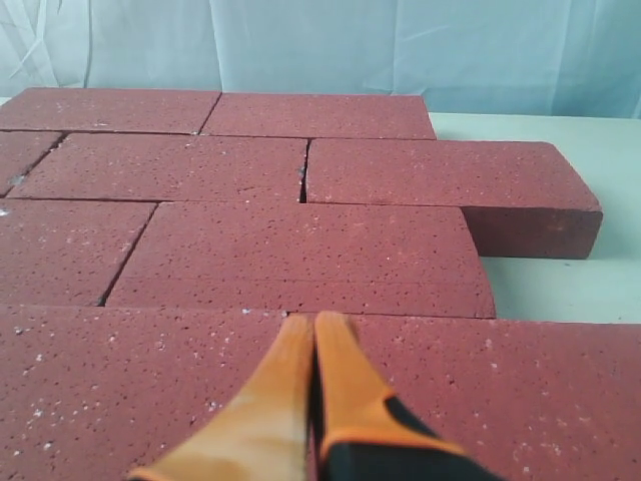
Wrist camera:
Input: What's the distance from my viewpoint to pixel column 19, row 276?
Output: Looks like 32.4 cm.
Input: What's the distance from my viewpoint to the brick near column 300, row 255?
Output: Looks like 34.2 cm.
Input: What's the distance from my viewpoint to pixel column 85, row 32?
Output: Looks like 70.2 cm.
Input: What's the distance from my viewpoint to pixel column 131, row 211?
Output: Looks like 38.6 cm.
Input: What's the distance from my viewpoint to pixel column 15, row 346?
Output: Looks like 27.6 cm.
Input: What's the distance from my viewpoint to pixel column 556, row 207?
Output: Looks like 39.3 cm.
